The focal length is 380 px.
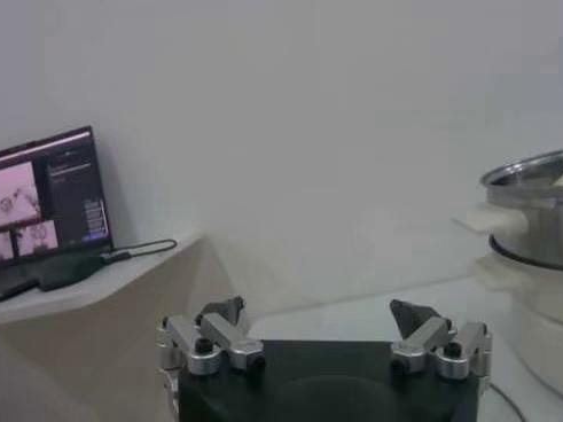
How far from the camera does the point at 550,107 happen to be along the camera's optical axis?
0.618 meters

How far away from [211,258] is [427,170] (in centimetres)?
46.0

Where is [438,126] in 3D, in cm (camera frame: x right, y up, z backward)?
(28.3, 15.2, -66.3)

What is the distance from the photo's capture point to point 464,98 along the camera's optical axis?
0.647 metres

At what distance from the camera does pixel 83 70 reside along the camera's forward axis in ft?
2.556

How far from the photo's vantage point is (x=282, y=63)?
27.57 inches

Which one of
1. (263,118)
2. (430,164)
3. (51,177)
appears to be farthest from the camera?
(51,177)

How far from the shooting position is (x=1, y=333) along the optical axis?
91.7 cm

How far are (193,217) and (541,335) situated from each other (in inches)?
24.42

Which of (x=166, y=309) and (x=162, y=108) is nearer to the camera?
(x=162, y=108)

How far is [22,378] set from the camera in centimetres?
92.6

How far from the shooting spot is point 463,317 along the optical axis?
0.562 m

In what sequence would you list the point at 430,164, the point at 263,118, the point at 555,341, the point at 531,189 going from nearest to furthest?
1. the point at 531,189
2. the point at 555,341
3. the point at 430,164
4. the point at 263,118

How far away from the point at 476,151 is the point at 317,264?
1.189ft

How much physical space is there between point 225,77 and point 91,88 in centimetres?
28.4

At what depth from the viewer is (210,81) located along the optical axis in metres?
0.732

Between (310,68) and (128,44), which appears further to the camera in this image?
(128,44)

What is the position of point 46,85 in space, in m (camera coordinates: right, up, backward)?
(-0.483, 0.258, -0.800)

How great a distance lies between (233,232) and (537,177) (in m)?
0.532

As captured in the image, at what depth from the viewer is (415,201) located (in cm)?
69.3

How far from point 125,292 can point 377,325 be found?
544mm

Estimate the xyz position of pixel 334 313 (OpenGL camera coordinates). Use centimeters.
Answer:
(9.9, -19.2, -70.0)
